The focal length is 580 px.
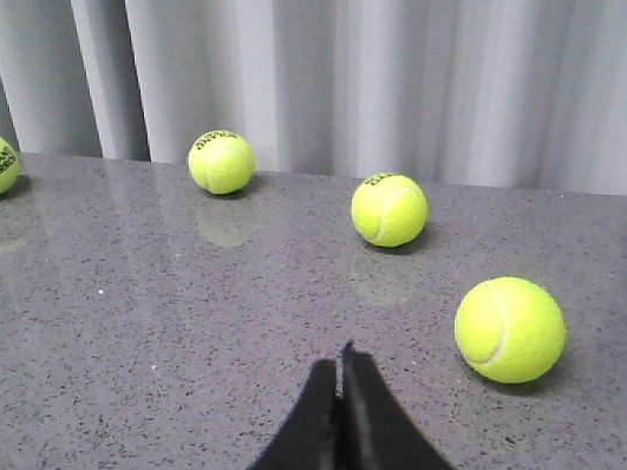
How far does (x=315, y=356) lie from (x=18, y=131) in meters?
0.55

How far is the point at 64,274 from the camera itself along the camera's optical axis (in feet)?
1.64

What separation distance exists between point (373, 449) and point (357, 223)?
439 millimetres

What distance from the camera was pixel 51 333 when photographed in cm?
42.8

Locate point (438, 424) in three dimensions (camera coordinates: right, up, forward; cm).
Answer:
(7.4, -11.2, 33.7)

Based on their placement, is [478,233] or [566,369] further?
[478,233]

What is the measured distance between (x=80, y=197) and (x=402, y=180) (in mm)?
354

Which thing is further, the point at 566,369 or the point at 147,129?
the point at 147,129

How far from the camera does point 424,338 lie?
1.339 feet

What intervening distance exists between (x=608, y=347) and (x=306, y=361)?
21.0 cm

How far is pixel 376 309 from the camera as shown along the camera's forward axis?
440mm

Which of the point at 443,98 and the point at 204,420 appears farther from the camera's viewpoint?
the point at 443,98

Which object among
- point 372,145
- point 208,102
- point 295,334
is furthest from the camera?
point 208,102

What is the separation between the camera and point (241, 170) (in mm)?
607

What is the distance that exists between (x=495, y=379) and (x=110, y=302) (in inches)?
11.51

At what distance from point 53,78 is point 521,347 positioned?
62.5cm

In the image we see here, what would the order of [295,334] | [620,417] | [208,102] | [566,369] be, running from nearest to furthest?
[620,417], [566,369], [295,334], [208,102]

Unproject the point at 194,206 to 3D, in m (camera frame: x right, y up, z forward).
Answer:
(-0.125, 0.030, 0.615)

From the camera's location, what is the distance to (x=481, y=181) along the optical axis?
643mm

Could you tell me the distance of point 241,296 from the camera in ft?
1.51

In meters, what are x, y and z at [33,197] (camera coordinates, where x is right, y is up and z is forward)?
(-0.300, 0.040, 0.643)

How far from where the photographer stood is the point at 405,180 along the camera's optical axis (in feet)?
1.66

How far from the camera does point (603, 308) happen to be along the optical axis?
1.421 ft
